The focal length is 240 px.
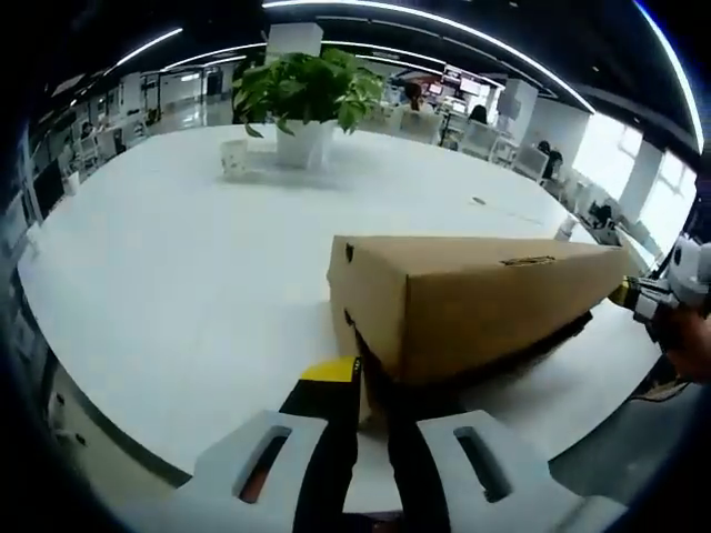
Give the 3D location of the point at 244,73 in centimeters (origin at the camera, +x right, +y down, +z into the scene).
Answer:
(-23.0, -35.0, 30.1)

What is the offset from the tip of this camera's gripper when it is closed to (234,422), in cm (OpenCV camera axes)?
(-11.1, 9.3, 1.9)

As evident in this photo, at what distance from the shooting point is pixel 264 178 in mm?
475

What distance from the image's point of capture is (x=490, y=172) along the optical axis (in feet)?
2.855

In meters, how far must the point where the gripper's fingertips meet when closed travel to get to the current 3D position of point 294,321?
0.134

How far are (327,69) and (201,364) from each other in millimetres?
467

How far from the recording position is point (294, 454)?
0.044 metres

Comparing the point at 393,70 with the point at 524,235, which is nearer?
the point at 524,235

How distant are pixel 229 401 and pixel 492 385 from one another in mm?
268

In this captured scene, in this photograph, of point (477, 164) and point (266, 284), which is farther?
point (477, 164)

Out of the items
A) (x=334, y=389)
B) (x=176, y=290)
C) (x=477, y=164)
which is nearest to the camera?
(x=334, y=389)

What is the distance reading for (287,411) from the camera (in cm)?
6.4

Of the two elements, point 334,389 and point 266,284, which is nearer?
point 334,389

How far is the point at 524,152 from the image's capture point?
2.465m

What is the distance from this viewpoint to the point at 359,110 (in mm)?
446

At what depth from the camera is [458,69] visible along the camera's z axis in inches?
94.98

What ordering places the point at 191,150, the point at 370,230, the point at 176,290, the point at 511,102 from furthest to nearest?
the point at 511,102, the point at 191,150, the point at 370,230, the point at 176,290

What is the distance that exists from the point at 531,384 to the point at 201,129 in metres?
1.526

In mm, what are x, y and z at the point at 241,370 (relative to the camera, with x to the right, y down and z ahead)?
(-117, 107, 182)

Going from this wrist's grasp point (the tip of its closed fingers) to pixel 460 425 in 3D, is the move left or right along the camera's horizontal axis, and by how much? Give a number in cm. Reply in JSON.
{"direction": "right", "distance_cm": 3.2}

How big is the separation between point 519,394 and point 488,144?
2.899 m

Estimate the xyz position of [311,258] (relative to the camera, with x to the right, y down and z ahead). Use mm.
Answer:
(-72, 1, 312)

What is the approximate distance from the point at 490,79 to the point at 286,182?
282.40 inches

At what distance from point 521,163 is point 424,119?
5.419ft

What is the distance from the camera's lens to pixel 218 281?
0.827 ft

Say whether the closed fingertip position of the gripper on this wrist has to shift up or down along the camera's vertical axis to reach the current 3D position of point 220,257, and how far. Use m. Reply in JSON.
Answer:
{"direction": "up", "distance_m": 0.051}

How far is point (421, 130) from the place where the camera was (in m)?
2.124
